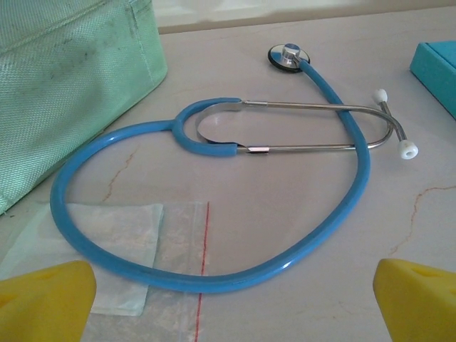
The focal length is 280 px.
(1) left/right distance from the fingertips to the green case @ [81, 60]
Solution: 10.9 centimeters to the left
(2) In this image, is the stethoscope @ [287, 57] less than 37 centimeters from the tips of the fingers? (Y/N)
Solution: Y
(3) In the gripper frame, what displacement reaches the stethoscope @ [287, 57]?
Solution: 5.9 centimeters to the right / 5.2 centimeters up / 24.8 centimeters forward
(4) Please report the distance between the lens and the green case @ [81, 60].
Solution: 20.1 centimeters
